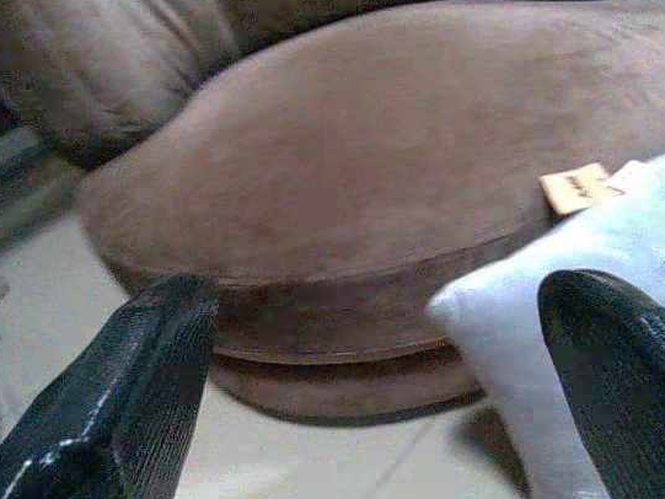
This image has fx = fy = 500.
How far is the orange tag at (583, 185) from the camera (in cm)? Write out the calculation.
True size ≈ 5.0 cm
Endpoints: (547, 198), (607, 177)
Size in pixels = sqrt((607 - 547)^2 + (198 - 177)^2) = 64 px
Distance from the camera = focal length * true size / size in pixels = 500 * 5.0 / 64 = 39.1 cm
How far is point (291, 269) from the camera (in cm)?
44.2
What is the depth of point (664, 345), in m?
0.069
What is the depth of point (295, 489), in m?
0.645
